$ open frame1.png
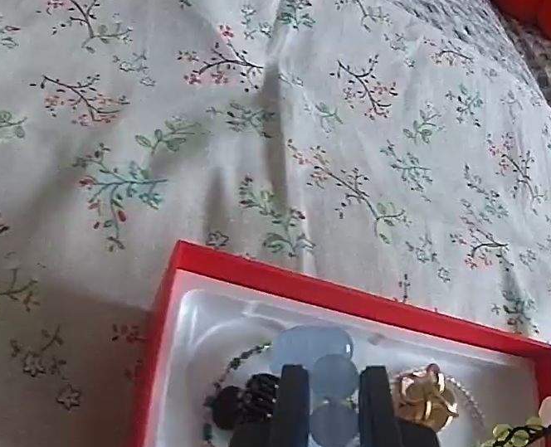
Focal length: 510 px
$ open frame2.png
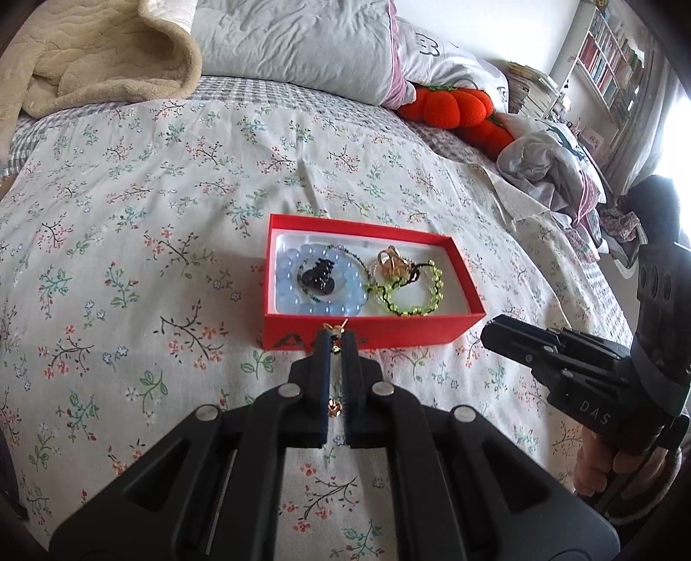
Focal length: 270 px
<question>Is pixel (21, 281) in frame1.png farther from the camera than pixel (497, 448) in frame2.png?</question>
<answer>Yes</answer>
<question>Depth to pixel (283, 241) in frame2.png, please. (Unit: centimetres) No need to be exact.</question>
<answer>21 centimetres</answer>
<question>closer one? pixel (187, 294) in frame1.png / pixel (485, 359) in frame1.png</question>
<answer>Pixel (187, 294) in frame1.png</answer>
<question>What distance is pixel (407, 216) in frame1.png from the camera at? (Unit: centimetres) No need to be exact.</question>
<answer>30 centimetres</answer>
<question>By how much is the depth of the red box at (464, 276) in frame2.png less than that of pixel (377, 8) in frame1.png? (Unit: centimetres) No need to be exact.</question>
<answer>17 centimetres</answer>
